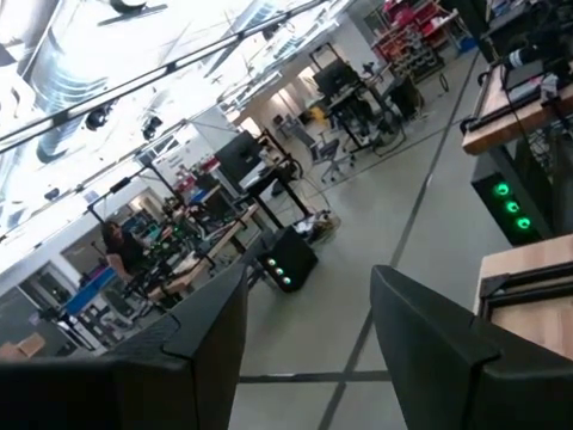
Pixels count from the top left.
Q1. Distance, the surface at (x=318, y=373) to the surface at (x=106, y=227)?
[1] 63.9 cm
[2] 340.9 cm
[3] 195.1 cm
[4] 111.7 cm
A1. 2

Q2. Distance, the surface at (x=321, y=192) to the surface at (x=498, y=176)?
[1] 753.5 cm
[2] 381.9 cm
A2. 2

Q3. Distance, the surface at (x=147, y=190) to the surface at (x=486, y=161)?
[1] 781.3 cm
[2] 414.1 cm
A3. 2

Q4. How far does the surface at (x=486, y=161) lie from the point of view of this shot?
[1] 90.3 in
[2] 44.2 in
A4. 1

